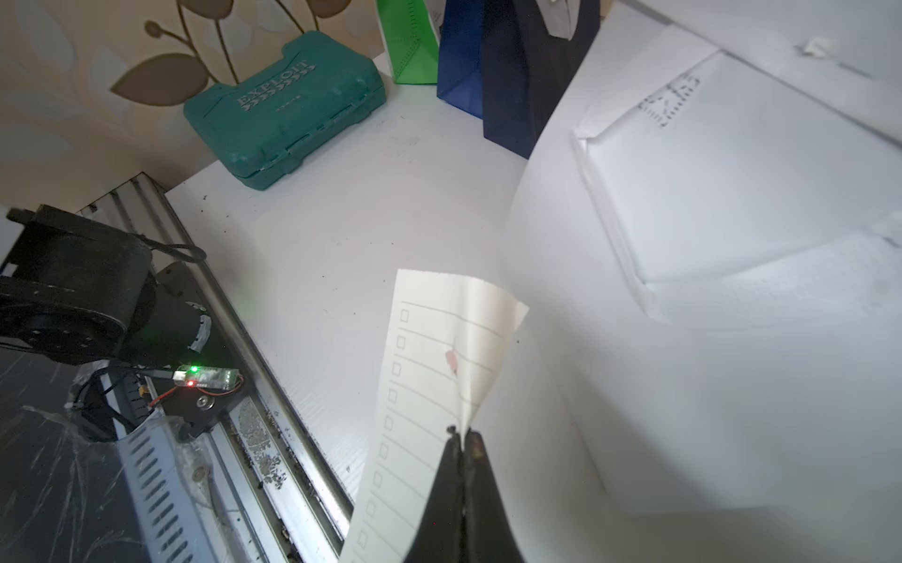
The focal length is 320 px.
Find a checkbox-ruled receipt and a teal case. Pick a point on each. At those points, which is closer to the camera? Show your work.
Checkbox-ruled receipt: pixel (429, 390), depth ≈ 11.7 cm
Teal case: pixel (283, 107), depth ≈ 44.0 cm
Depths: 11.7 < 44.0
Closer: checkbox-ruled receipt
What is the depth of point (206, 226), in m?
0.423
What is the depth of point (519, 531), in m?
0.233
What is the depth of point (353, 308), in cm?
33.6
